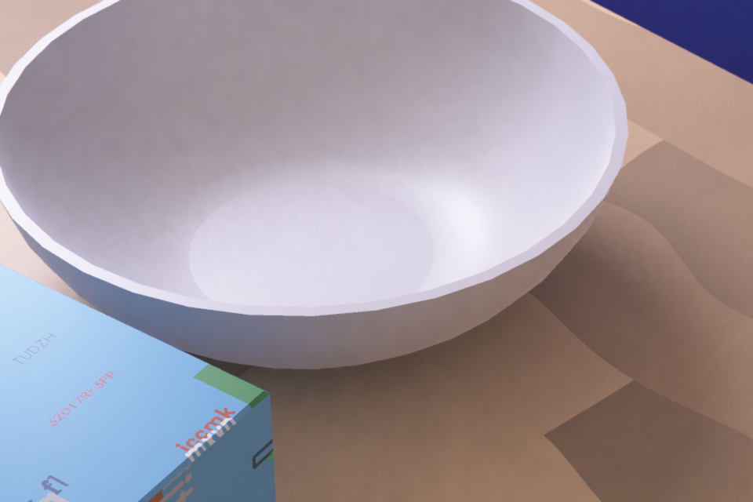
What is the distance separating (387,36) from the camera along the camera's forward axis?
0.552 metres

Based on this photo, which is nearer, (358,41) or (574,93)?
(574,93)

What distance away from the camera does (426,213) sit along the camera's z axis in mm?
529

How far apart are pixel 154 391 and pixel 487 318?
114mm

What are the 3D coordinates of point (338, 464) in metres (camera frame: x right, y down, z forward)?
(-0.009, 0.048, 0.461)

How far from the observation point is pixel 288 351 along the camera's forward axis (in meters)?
0.445

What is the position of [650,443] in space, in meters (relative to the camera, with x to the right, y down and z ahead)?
(0.062, 0.043, 0.466)

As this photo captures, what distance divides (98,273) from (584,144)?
0.130 m

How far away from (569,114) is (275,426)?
11.2cm

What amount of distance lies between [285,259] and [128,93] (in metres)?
0.064

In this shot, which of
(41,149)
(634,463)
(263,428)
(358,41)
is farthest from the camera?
(358,41)

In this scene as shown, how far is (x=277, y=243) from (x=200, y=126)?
4.6 cm

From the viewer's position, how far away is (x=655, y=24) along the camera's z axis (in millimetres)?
703

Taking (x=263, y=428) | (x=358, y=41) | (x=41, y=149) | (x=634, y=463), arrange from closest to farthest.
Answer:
(x=263, y=428) < (x=634, y=463) < (x=41, y=149) < (x=358, y=41)

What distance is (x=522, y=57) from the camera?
1.747 feet

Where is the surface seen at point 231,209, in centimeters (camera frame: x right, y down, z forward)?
(-3.7, -1.1, 53.1)

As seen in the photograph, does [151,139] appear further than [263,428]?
Yes

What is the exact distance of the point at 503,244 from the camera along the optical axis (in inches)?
20.05

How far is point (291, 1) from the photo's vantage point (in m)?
0.553

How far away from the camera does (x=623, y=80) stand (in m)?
0.586

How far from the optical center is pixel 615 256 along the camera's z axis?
0.521m

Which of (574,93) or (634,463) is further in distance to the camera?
(574,93)

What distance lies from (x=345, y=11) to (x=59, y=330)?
0.633 ft
